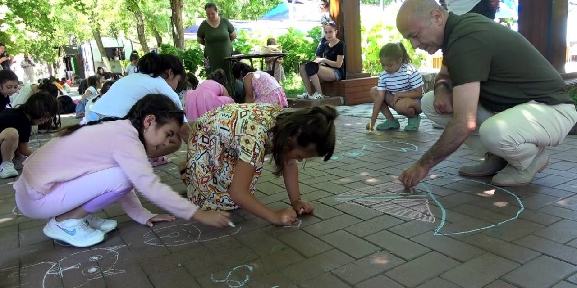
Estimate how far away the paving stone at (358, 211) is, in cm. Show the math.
Edges: (334, 206), (382, 214)
True span ≈ 28.4 cm
Span in the image = √((382 − 334)² + (214 − 206)²) = 49 px
Focal length ≈ 430 px
Depth = focal length × true span / span in the image = 430 × 28.4 / 49 = 249.2 cm
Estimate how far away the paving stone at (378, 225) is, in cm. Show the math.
Edges: (344, 229), (404, 221)
True span ≈ 31.8 cm
Span in the image = √((404 − 344)² + (229 − 221)²) = 61 px
Depth = focal length × true span / span in the image = 430 × 31.8 / 61 = 224.2 cm
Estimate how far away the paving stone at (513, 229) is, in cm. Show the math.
Edges: (482, 233), (544, 226)
True span ≈ 29.9 cm
Span in the image = √((544 − 482)² + (233 − 226)²) = 62 px
Depth = focal length × true span / span in the image = 430 × 29.9 / 62 = 207.4 cm
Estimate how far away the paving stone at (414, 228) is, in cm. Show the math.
Edges: (388, 229), (434, 223)
True span ≈ 23.9 cm
Span in the image = √((434 − 388)² + (229 − 223)²) = 46 px
Depth = focal length × true span / span in the image = 430 × 23.9 / 46 = 223.4 cm
